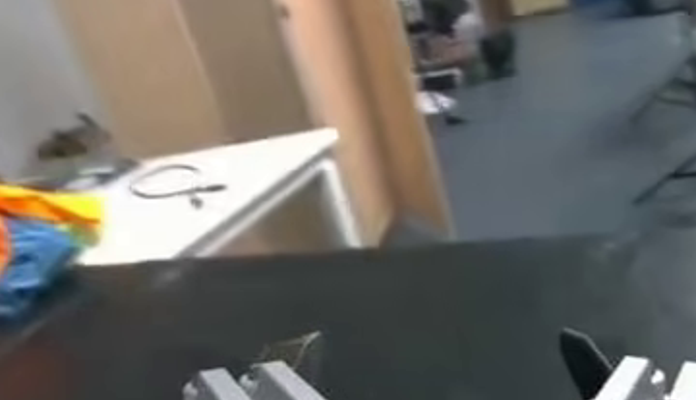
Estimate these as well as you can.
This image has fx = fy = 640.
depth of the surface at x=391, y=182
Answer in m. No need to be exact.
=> 2.65
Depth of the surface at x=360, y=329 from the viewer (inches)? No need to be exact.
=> 22
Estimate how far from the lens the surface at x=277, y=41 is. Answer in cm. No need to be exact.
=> 212
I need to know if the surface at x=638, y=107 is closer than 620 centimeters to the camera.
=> Yes.
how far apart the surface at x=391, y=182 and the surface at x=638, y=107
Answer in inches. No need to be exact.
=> 65
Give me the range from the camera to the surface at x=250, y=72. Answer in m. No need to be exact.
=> 2.27
